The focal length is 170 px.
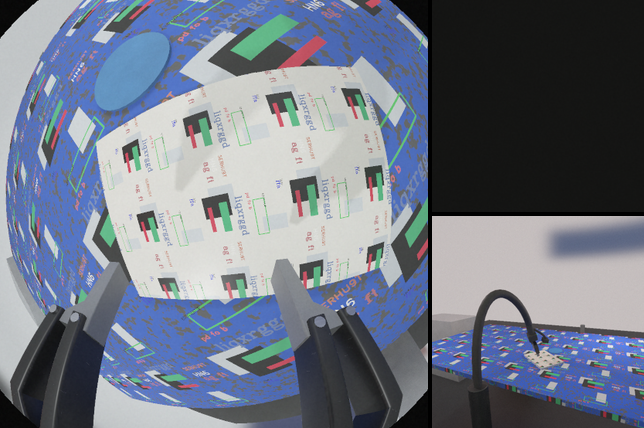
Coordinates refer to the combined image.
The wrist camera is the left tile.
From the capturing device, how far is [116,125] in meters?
0.13

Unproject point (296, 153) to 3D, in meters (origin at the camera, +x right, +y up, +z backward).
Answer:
(0.051, 0.037, -0.093)

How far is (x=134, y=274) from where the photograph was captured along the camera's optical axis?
14.6cm

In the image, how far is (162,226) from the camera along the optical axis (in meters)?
0.13

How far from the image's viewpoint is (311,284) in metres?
0.11

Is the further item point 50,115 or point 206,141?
point 50,115

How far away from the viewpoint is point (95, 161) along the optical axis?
0.14 m

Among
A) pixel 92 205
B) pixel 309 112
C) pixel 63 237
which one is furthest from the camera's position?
pixel 63 237

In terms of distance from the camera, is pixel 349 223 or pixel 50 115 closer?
pixel 349 223

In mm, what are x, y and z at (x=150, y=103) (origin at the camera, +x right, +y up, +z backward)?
(-53, 93, -119)

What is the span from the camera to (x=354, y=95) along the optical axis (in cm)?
7.1

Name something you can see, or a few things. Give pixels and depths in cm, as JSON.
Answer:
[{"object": "book", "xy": [250, 185], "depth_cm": 10.4}, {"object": "coaster", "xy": [132, 71], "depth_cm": 11.1}]

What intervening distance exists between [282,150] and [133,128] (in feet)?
0.37

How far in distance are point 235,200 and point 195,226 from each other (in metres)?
0.03

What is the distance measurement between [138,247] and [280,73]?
0.17 metres

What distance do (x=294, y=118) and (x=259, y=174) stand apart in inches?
1.74

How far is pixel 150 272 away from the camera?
139mm

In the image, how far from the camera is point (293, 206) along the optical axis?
100 mm
